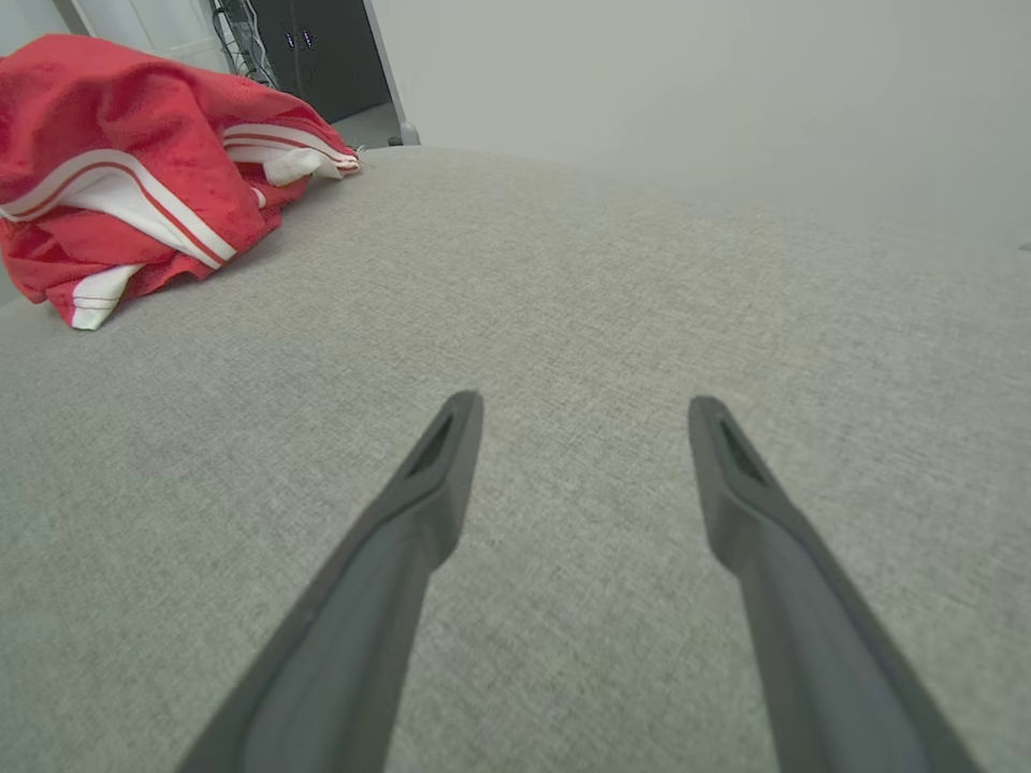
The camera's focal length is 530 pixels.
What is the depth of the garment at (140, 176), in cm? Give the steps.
True size ≈ 14.1 cm
Edges: (42, 38), (209, 274)
Size in pixels = √((209 − 42)² + (274 − 38)²) = 289 px
Distance from the camera = focal length × true size / size in pixels = 530 × 14.1 / 289 = 25.9 cm
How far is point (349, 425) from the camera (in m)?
0.187
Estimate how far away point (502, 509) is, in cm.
15.5
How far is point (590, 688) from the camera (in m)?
0.118
